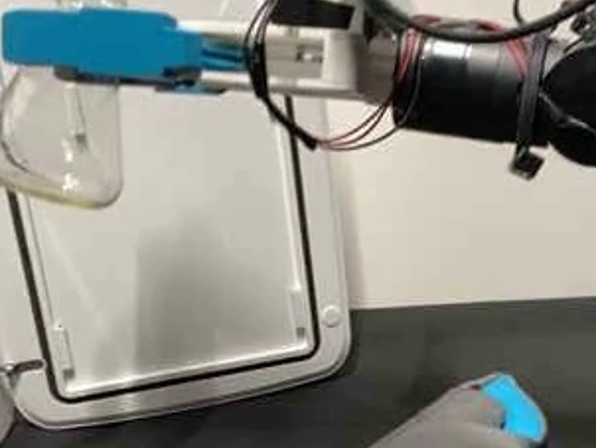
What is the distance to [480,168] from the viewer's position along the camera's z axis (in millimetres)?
825

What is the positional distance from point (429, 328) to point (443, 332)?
0.064ft

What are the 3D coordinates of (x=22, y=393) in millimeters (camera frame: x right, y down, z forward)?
(-196, 123, 645)

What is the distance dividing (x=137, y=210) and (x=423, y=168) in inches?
11.60

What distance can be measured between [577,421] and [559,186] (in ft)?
1.007

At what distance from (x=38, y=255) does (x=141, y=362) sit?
0.351 ft

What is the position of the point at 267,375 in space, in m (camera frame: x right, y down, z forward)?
(-0.024, 0.119, 0.687)

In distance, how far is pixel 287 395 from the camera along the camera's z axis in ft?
2.227

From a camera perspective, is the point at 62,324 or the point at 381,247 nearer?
the point at 62,324

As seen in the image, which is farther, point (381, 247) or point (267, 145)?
point (381, 247)

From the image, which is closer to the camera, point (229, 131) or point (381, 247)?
point (229, 131)

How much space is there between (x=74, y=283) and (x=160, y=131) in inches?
4.97

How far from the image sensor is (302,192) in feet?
2.252

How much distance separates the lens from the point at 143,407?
0.662 metres

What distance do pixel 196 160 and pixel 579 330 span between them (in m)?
0.353

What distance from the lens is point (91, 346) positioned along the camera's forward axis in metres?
0.661

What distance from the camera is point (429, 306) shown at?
2.818 ft

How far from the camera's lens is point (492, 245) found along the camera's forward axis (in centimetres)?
83.6

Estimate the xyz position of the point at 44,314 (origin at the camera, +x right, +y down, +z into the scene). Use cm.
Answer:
(-18.0, 6.6, 64.6)

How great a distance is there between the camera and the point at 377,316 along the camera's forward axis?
0.845 m

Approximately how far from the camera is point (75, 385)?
65.6cm
